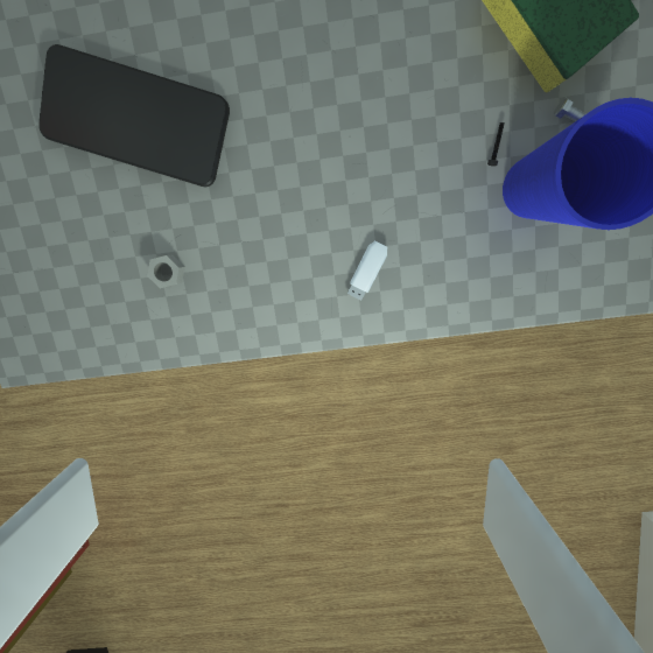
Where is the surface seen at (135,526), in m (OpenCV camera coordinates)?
(-0.633, 0.664, 1.284)

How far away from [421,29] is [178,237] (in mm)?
255

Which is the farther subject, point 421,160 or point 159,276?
point 159,276

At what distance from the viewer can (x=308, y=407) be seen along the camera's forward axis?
1.165 m

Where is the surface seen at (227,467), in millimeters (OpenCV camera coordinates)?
(-311, 444, 1221)

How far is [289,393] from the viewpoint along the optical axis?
1.156 m

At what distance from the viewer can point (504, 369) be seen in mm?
1116

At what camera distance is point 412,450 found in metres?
1.186

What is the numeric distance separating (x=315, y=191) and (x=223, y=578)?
1.436m

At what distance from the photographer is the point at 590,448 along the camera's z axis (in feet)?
3.820

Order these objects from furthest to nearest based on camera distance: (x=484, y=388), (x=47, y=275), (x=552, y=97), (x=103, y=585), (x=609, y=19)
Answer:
(x=103, y=585) → (x=484, y=388) → (x=47, y=275) → (x=552, y=97) → (x=609, y=19)

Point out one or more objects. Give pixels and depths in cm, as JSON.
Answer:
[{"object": "bolt", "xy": [496, 146], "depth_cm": 31.0}, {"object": "plug", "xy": [367, 269], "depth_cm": 33.2}, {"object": "sponge", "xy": [560, 32], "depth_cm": 26.6}, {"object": "nut", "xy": [158, 274], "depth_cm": 34.1}, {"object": "cup", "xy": [590, 170], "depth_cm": 28.4}, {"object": "phone", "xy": [132, 116], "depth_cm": 31.1}]

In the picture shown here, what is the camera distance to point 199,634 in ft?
4.533

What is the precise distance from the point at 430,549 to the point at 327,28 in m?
1.406

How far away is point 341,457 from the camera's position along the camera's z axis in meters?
1.200

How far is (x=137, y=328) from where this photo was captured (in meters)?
0.360

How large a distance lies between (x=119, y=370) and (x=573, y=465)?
4.284 ft

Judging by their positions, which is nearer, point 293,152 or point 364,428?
point 293,152
